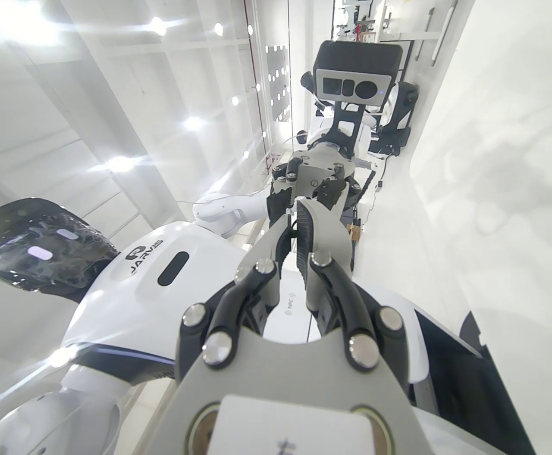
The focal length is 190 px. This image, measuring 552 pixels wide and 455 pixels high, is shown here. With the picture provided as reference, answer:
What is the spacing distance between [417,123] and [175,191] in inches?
187.31

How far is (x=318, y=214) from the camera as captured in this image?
0.357ft

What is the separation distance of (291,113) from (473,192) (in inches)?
305.22

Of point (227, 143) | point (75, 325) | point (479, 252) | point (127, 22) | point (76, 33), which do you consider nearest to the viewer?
point (479, 252)

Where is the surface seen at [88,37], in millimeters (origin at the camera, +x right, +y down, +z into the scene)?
(-3091, -2658, 2872)

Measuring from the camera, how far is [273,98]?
701.2 centimetres

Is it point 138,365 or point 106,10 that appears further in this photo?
point 106,10

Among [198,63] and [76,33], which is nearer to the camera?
[76,33]

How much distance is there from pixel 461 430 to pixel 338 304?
489 millimetres

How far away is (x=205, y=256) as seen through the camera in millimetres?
392

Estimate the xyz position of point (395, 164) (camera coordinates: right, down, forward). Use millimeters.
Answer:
(1507, -705, 2806)

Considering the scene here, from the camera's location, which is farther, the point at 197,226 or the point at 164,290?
the point at 197,226

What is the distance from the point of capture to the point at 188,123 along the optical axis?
179.06 inches

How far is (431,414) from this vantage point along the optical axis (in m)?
0.307

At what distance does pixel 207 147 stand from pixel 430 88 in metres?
4.897

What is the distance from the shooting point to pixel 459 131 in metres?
0.337

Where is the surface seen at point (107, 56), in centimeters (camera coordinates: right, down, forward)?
(-300.7, -253.5, 310.4)

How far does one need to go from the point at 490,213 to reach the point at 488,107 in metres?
0.157

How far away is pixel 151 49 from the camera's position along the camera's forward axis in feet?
12.019

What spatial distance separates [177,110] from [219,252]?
511.6 cm

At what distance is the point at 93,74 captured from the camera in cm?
305.2

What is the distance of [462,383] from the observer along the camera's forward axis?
463mm

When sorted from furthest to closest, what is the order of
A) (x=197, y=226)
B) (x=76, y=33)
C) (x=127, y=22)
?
(x=127, y=22)
(x=76, y=33)
(x=197, y=226)
